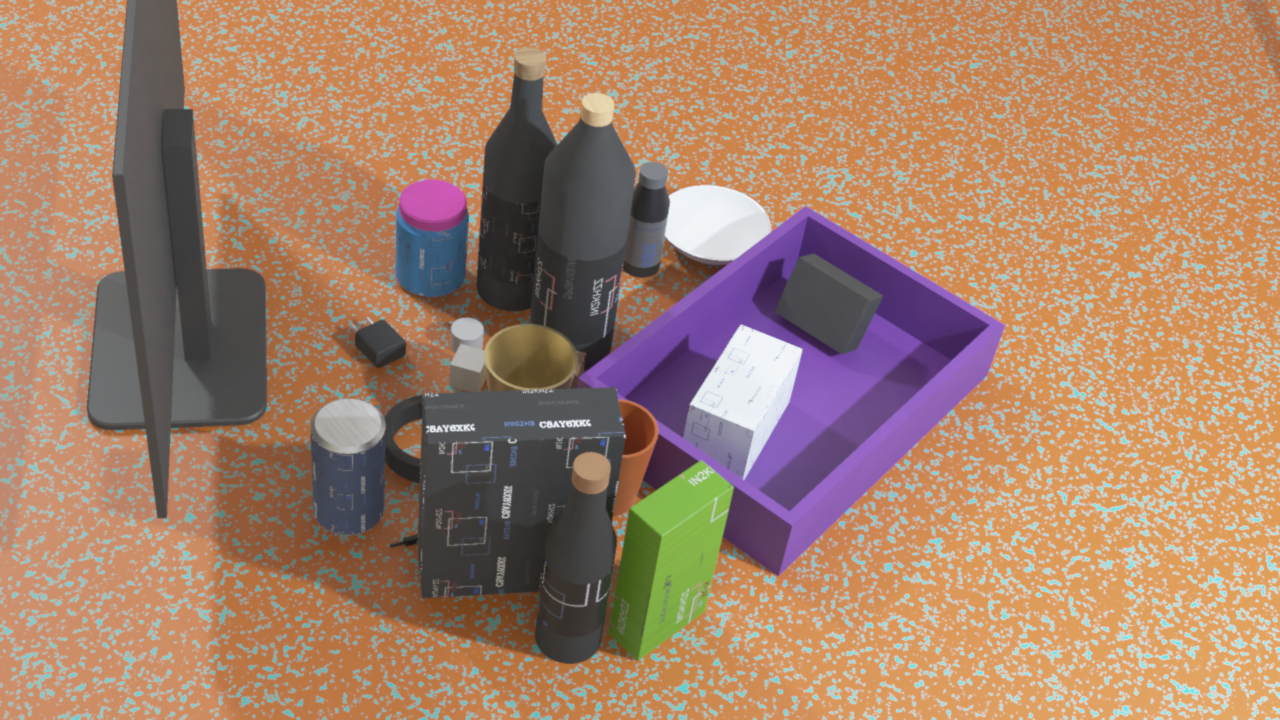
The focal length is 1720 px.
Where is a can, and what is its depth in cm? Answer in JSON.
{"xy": [348, 466], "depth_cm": 152.4}
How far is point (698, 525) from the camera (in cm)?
145.2
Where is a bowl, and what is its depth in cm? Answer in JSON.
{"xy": [714, 223], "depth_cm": 196.7}
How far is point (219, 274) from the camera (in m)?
1.808
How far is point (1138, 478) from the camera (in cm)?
176.3
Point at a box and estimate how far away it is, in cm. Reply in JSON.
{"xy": [669, 559], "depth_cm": 145.0}
